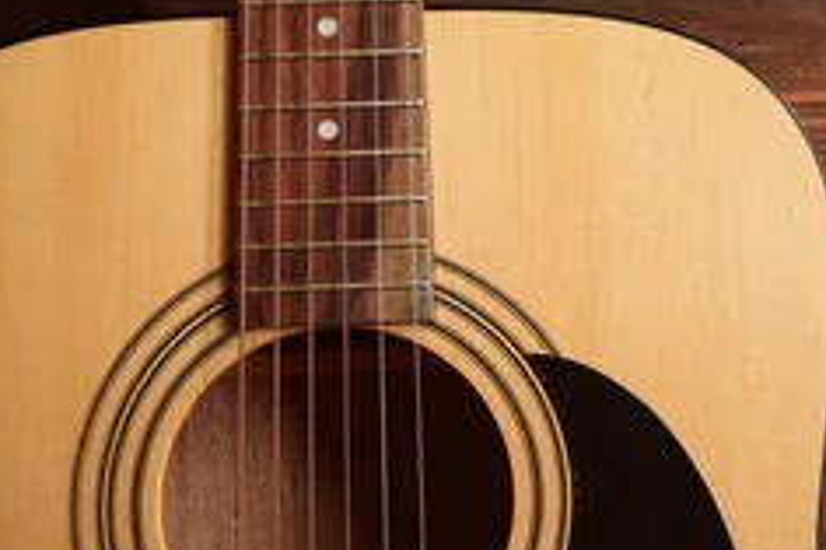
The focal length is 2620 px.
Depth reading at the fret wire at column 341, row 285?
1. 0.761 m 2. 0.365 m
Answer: 1.
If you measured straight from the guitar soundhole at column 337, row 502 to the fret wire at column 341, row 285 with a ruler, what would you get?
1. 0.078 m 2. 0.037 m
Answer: 1.
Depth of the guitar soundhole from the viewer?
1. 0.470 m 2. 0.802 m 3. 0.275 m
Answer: 2.
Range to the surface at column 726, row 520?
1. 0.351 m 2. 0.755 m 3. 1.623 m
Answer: 2.
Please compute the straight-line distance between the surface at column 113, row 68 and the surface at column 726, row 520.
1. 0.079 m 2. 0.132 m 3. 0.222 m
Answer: 3.
